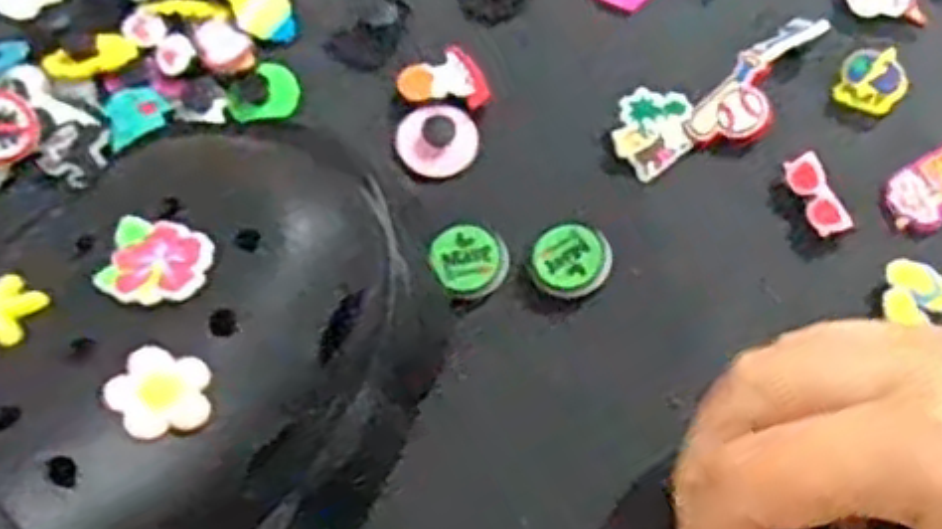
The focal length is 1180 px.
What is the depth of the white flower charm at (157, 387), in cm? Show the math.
Edge pixels: (102, 401), (211, 401)
Real size ≈ 2.7 cm
Size in the image = 211 − 102 = 109 px
Distance = focal length × real size / size in the image = 1180 × 2.7 / 109 = 29.2 cm
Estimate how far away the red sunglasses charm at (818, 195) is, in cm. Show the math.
Edge pixels: (794, 157), (838, 237)
Real size ≈ 3.0 cm
Size in the image = √((838 − 794)² + (237 − 157)²) = 91 px
Distance = focal length × real size / size in the image = 1180 × 3.0 / 91 = 38.9 cm
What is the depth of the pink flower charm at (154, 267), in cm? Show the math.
Edge pixels: (93, 277), (208, 276)
Real size ≈ 3.0 cm
Size in the image = √((208 − 93)² + (277 − 276)²) = 115 px
Distance = focal length × real size / size in the image = 1180 × 3.0 / 115 = 30.8 cm
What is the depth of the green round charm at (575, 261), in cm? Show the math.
Edge pixels: (526, 261), (613, 261)
Real size ≈ 2.9 cm
Size in the image = 613 − 526 = 87 px
Distance = focal length × real size / size in the image = 1180 × 2.9 / 87 = 39.3 cm
